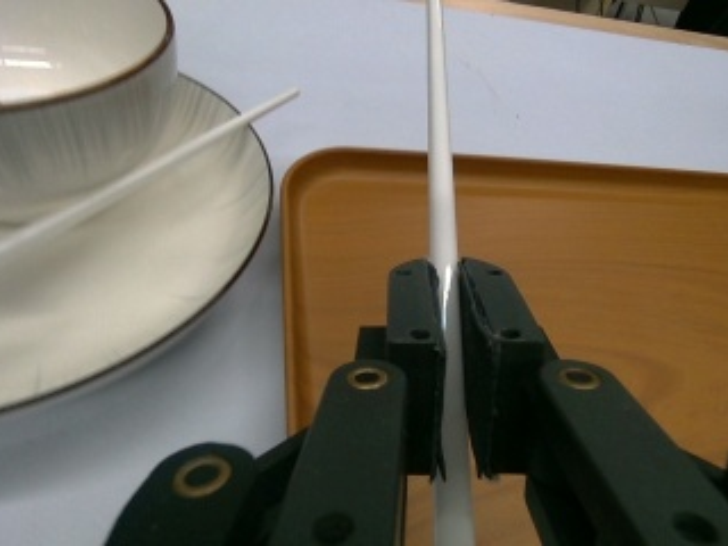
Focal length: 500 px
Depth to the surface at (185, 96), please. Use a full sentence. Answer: The surface at (185, 96) has a depth from the camera of 220 mm.
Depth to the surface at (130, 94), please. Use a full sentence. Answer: The surface at (130, 94) has a depth from the camera of 151 mm.
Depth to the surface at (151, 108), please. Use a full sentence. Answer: The surface at (151, 108) has a depth from the camera of 164 mm.
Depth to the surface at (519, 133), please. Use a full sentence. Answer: The surface at (519, 133) has a depth from the camera of 300 mm.
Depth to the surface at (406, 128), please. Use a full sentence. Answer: The surface at (406, 128) has a depth from the camera of 282 mm.
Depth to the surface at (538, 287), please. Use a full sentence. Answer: The surface at (538, 287) has a depth from the camera of 215 mm.
